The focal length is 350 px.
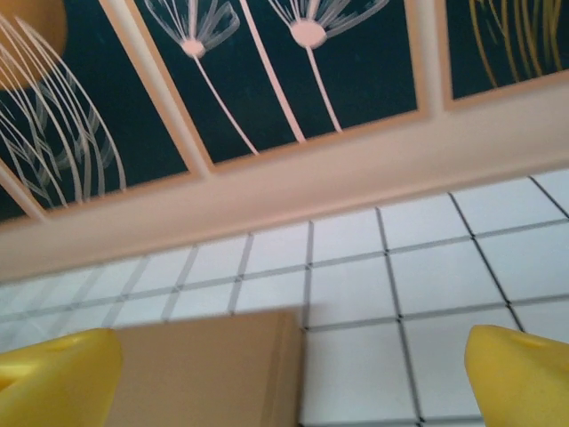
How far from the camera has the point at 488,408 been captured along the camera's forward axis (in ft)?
0.274

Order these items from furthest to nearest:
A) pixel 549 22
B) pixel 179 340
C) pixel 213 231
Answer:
pixel 213 231
pixel 549 22
pixel 179 340

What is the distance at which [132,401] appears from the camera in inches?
12.44

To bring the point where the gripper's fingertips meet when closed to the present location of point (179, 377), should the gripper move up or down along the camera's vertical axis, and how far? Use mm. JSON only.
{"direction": "down", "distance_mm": 112}

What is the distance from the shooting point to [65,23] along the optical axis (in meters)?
0.449

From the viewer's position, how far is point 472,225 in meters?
0.421

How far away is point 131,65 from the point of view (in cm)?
47.1

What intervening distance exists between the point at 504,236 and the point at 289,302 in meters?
0.256

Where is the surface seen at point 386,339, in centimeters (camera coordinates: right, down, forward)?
(9.9, 11.8, 33.9)

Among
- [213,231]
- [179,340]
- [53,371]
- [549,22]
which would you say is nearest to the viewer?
[53,371]

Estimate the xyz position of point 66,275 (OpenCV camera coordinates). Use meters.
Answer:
(-0.412, 0.110, 0.657)

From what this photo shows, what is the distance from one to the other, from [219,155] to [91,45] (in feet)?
0.719

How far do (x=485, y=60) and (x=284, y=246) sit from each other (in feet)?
1.151

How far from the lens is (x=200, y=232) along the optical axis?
24.36 inches

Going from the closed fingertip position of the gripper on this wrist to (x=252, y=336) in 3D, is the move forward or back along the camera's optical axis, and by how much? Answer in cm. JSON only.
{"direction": "forward", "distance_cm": 23.5}

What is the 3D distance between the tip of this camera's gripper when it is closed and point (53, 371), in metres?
0.054

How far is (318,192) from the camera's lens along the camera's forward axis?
0.553 meters

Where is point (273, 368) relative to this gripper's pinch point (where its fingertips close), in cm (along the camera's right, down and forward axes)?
(-1.1, 9.4, 20.3)

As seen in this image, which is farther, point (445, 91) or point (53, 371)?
point (445, 91)

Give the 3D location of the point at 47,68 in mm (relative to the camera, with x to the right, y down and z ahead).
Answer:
(-331, -207, 486)

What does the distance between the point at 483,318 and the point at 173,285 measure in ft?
1.317

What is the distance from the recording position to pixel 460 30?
410mm

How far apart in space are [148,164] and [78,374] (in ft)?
1.720

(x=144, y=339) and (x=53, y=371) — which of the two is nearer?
(x=53, y=371)

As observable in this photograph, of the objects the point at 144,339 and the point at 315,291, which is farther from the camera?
the point at 315,291

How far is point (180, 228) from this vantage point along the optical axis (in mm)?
624

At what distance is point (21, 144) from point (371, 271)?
1.892 ft
